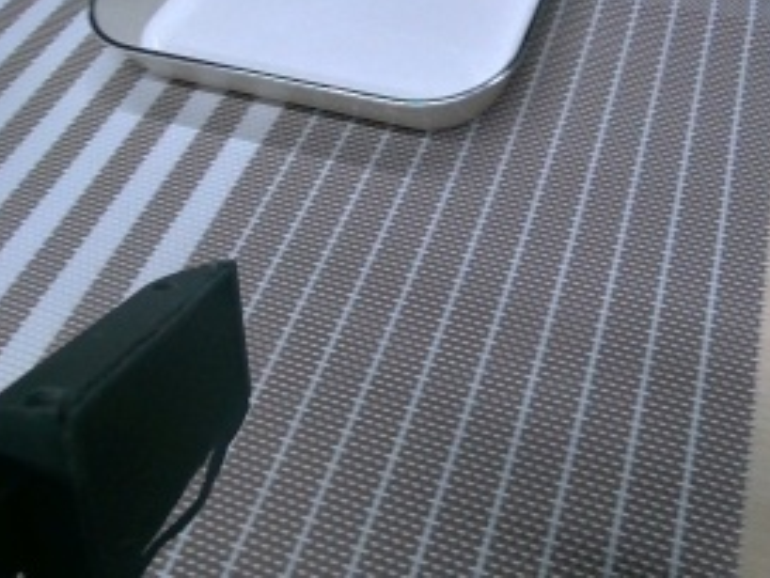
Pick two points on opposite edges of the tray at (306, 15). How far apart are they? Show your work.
Physical size ≈ 14.8 cm
Edges: (91, 15), (531, 15)
Size in the image = 531 − 91 = 440 px
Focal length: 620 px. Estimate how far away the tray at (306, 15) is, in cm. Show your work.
Distance = focal length × physical size / size in the image = 620 × 14.8 / 440 = 20.9 cm
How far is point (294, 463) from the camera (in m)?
0.140
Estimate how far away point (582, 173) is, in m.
0.178
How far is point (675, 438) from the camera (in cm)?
13.8
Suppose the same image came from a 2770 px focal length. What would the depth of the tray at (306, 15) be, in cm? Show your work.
Distance = focal length × physical size / size in the image = 2770 × 14.8 / 440 = 93.2 cm
